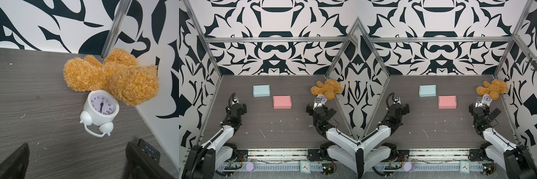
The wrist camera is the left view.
Operator: Distance of the white alarm clock near [101, 106] from the gripper fingertips, in millimetres?
Robot: Approx. 174 mm.
